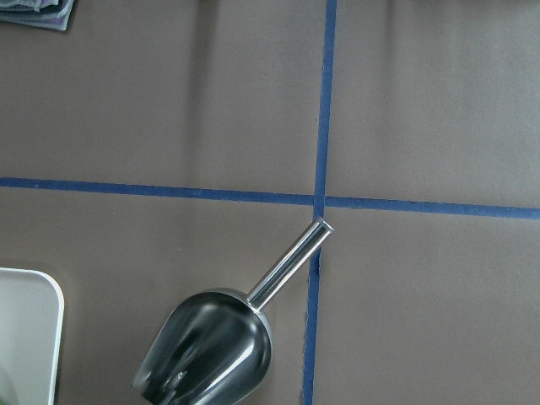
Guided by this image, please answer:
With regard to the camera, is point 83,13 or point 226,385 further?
point 83,13

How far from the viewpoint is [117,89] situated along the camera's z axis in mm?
403

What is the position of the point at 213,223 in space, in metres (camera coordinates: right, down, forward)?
(-0.056, 0.022, 0.384)

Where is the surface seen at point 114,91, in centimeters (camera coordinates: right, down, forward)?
(-16.2, -11.3, 40.3)

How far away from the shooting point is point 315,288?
1.219 ft

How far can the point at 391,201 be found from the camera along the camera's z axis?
0.373 m

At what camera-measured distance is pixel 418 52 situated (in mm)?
382

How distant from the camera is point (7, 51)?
1.362 feet

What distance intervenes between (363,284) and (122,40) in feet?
1.141

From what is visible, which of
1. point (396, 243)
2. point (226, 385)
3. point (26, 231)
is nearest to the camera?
point (226, 385)

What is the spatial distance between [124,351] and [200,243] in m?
0.129

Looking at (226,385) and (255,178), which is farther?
(255,178)

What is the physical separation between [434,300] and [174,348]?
0.241 m

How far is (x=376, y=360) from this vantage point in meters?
0.363

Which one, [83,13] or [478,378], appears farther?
[83,13]

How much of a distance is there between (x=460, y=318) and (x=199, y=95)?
0.330m

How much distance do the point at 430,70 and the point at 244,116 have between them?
0.616 ft

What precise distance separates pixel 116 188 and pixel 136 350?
0.161 meters

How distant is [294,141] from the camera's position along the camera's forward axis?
385mm

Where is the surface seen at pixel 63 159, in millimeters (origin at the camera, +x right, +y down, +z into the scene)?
(-213, -43, 401)

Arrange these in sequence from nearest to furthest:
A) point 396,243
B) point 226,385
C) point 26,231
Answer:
point 226,385 < point 396,243 < point 26,231

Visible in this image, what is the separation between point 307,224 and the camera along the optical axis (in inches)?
14.86

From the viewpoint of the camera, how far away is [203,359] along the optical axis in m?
0.338
